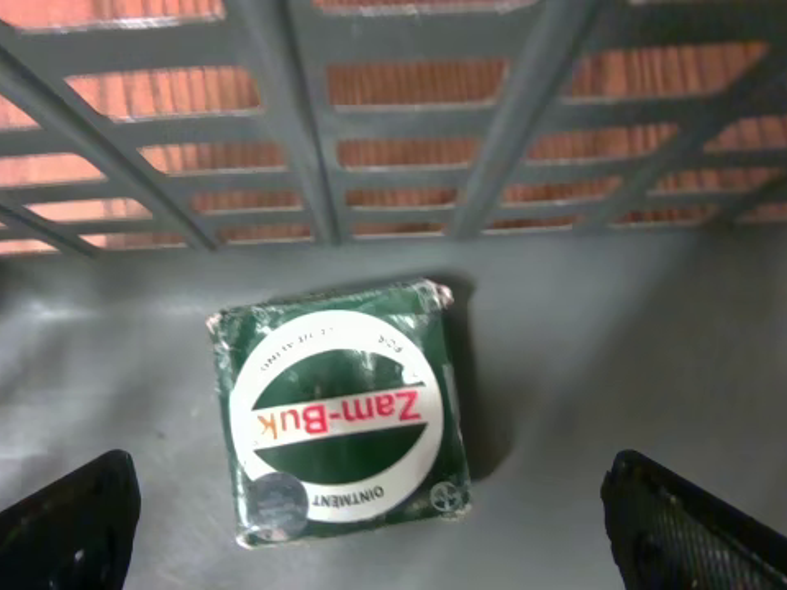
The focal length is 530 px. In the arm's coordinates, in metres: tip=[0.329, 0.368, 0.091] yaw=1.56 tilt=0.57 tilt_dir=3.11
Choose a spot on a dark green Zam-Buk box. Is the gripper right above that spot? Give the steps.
Dark green Zam-Buk box: pixel (335, 371)
Going straight down, the gripper lands at: (359, 443)
Gap right in the image ≈ -0.006 m
Gap up in the image ≈ 0.018 m
Image right, in the arm's axes = (cos(yaw), sin(yaw)) = (cos(1.56), sin(1.56)) = (0.011, 1.000)
Image up, in the arm's axes = (-sin(yaw), cos(yaw)) = (-1.000, 0.011)
Move = gap right × image right + gap up × image up = -0.006 × (0.011, 1.000) + 0.018 × (-1.000, 0.011) = (-0.018, -0.006) m
New position = tip + move = (0.329, 0.368) + (-0.018, -0.006) = (0.311, 0.362) m
Distance to move = √((-0.018)² + (-0.006)²) = 0.019 m
Lined up (within 0.02 m)? 0.019 < 0.02, so yes
